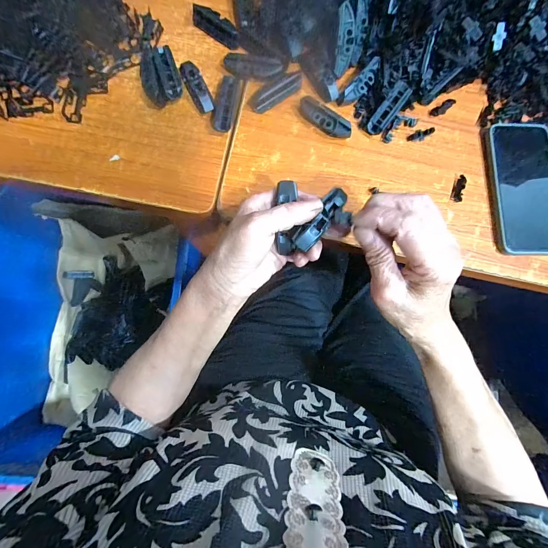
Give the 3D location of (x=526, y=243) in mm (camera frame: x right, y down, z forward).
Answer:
(295, -36, 347)

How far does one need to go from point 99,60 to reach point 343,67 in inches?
11.95

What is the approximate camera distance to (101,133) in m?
0.375

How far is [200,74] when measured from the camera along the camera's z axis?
373 millimetres

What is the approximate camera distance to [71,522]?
185 millimetres

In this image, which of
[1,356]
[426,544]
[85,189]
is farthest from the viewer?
[1,356]

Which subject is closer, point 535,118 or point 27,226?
point 535,118

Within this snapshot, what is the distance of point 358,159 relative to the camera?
1.215ft

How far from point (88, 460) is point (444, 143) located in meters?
0.503

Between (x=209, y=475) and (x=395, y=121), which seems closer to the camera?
(x=209, y=475)

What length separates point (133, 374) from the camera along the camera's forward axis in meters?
0.306

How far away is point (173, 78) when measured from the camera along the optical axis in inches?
14.59

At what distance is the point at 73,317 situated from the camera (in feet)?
2.862

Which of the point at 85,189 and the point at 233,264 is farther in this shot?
the point at 85,189

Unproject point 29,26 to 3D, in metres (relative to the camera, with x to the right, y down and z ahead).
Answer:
(-0.290, -0.294, 0.374)

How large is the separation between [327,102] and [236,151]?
0.133 m

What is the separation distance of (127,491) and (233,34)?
0.490 m

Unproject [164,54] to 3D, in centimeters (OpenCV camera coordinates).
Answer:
(-13.3, -26.8, 37.9)

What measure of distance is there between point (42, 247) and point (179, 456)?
2.588ft

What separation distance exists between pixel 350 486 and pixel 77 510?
0.609 ft

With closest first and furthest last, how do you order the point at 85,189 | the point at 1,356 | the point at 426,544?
the point at 426,544 → the point at 85,189 → the point at 1,356

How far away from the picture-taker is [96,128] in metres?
0.376

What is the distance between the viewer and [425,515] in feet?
0.689
